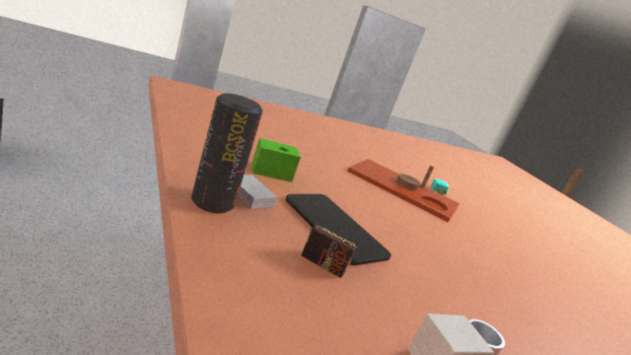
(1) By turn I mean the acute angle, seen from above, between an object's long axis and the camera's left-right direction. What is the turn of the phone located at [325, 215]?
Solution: 54°
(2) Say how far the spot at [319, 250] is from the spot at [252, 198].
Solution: 4.7 inches
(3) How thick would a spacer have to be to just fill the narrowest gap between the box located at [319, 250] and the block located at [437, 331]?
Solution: 4.1 inches
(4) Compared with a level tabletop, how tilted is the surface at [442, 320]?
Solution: 0°
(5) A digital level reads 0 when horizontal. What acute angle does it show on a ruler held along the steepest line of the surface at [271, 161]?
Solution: 90°
